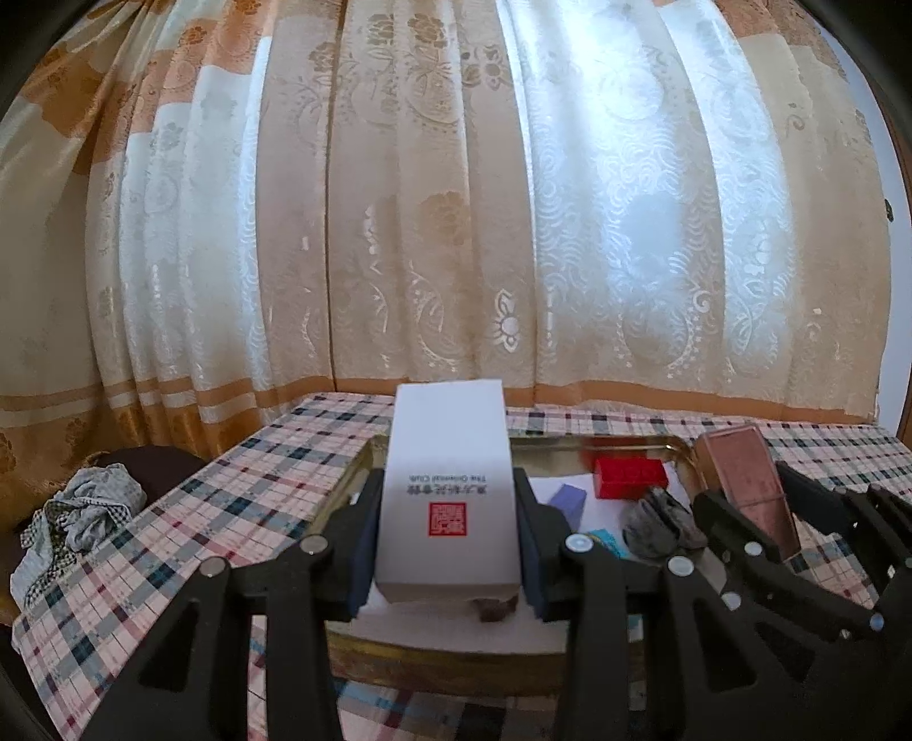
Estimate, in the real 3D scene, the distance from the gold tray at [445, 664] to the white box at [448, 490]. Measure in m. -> about 0.083 metres
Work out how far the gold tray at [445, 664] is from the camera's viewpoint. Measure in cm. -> about 11.1 centimetres
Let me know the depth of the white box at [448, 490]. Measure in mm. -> about 101 millimetres
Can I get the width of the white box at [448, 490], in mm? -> about 39 millimetres
